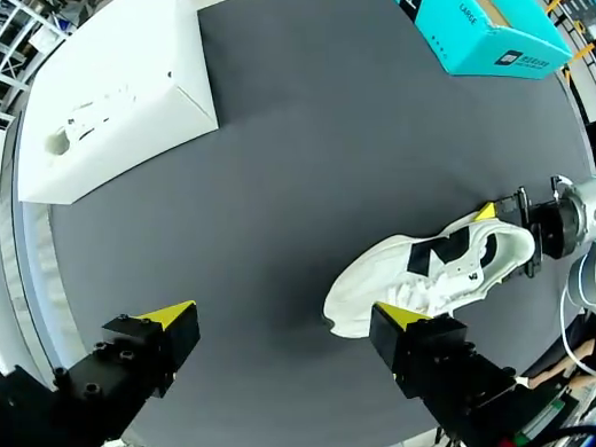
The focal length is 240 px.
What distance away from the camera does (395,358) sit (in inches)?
2.94

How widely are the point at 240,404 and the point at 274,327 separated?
0.18m

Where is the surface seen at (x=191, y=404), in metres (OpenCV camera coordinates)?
(-0.195, 0.348, 0.333)

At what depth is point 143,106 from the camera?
0.19 meters

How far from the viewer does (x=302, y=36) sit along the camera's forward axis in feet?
1.02

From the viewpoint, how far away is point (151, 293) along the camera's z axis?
1.080 ft

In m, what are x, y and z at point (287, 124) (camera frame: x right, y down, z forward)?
(-0.014, -0.137, 0.315)

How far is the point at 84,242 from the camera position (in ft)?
1.09

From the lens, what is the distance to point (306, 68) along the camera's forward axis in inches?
12.28

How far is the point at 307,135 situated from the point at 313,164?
4.1 centimetres

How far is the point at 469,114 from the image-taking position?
0.992ft

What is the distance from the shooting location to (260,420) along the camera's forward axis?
0.33m

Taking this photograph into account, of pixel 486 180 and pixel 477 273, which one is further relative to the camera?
pixel 486 180

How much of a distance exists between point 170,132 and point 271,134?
0.453 ft

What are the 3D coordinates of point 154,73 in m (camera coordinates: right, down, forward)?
(-0.258, -0.270, 0.319)

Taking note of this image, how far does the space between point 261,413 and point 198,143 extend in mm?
460

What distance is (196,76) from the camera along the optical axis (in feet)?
0.82

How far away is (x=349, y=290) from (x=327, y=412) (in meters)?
0.25

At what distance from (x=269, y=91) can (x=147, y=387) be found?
360 mm

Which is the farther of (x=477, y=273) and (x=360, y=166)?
(x=360, y=166)
